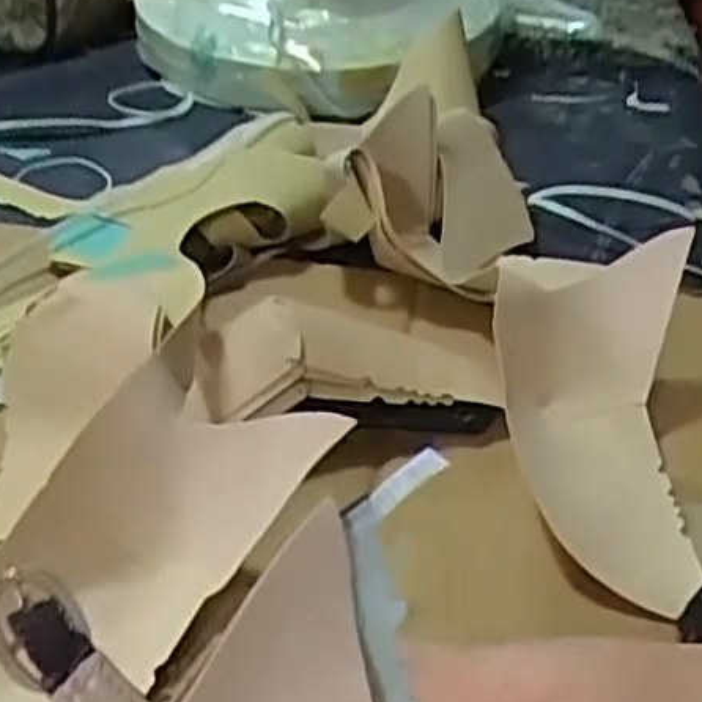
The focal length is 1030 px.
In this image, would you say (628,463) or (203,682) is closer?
(203,682)

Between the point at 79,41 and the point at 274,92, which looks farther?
the point at 79,41

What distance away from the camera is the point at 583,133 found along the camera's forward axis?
0.620m

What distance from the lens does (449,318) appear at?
0.451 metres

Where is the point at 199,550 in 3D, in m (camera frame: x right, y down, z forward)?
(-0.049, 0.064, 0.330)

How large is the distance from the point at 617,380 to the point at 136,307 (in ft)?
0.600

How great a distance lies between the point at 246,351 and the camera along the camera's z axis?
37.6 cm

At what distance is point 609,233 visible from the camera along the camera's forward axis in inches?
20.30

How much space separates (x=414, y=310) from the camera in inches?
17.99

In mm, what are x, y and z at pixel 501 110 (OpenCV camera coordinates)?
(90, -143, 626)

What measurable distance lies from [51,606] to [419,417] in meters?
0.237

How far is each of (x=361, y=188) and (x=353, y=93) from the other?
0.191 metres

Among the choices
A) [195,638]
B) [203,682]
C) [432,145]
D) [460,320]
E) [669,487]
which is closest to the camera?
[203,682]

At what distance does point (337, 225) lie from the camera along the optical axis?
1.507ft

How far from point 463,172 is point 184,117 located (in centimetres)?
20.5

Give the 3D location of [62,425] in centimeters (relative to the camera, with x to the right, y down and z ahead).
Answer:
(-10.1, 2.6, 36.3)

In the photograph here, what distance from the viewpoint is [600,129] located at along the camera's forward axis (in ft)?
2.050

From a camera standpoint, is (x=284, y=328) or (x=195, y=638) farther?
(x=284, y=328)

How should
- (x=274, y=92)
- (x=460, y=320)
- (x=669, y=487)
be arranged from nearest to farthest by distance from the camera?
(x=669, y=487)
(x=460, y=320)
(x=274, y=92)

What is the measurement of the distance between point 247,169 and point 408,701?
0.378 meters

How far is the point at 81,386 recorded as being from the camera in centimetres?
36.6

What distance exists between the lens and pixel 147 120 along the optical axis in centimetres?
61.7

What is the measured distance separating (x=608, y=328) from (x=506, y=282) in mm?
44
